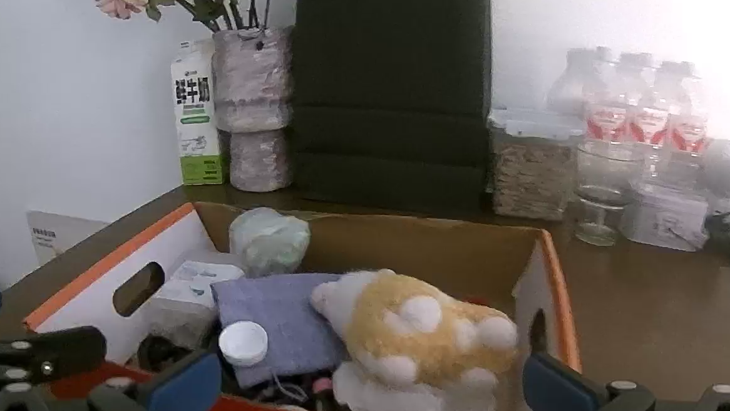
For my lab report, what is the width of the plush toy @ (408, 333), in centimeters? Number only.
5.9
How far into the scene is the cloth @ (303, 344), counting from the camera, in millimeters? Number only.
295
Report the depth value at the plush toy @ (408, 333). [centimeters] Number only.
23.8
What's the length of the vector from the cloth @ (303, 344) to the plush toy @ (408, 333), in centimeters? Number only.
8.7
